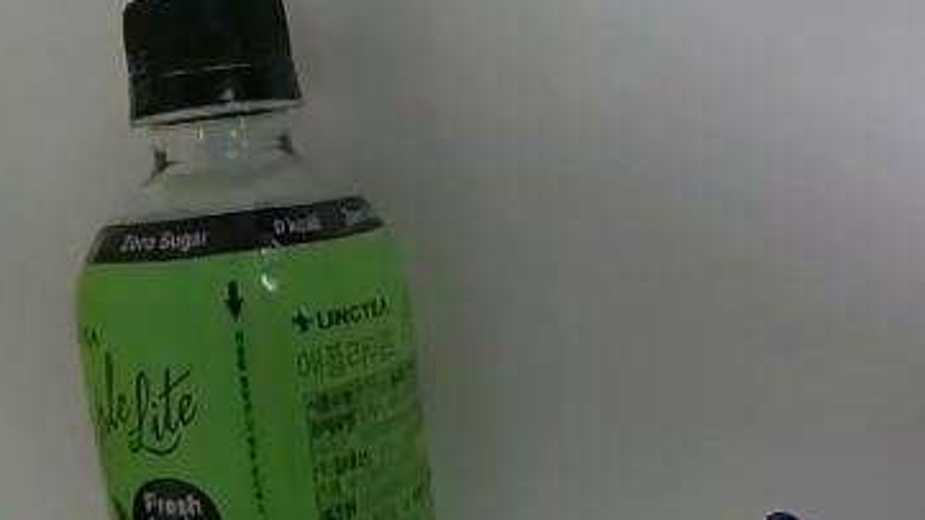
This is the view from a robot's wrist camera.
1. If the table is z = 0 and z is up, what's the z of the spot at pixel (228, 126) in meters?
It's 0.044 m up.
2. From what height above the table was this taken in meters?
The camera is at 0.206 m.
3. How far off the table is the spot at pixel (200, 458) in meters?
Its height is 0.066 m.
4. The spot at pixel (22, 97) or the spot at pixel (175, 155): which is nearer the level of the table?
The spot at pixel (22, 97) is lower.
